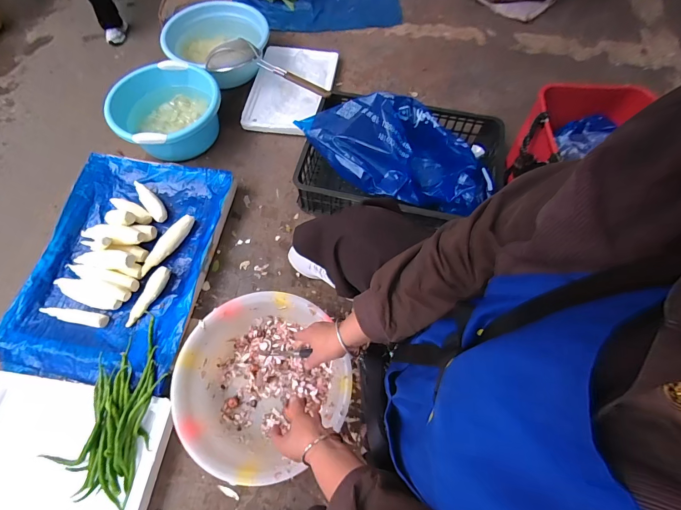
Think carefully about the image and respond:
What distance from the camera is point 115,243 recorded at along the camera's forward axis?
86.3 cm

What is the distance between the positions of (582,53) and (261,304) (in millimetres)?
1724

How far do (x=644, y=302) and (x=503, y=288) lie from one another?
120 millimetres

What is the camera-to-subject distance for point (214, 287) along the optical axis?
913mm

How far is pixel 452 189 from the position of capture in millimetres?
916

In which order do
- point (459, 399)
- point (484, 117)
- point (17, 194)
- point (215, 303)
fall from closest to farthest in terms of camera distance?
point (459, 399) → point (215, 303) → point (484, 117) → point (17, 194)

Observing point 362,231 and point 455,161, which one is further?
point 455,161

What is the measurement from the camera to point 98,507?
0.668 meters

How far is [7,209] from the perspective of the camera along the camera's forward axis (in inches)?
66.58

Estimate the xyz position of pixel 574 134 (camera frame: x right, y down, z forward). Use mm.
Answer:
(616, -319, 861)

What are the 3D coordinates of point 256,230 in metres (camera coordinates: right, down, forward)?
(-0.258, -0.076, 0.987)

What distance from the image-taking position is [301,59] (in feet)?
4.178

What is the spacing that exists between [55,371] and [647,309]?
3.536 feet

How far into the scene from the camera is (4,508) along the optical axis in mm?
658

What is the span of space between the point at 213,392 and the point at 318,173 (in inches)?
27.94

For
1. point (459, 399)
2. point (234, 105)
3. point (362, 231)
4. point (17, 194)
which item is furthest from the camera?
point (17, 194)

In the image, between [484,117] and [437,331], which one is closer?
[437,331]

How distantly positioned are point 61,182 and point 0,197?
286 millimetres

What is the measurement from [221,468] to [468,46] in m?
1.743

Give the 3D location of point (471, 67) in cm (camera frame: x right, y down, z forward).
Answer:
(54.6, -78.3, 135.2)

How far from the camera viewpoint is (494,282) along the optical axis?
30.0 cm

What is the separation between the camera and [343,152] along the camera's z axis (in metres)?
0.920

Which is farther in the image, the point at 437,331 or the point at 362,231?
the point at 362,231
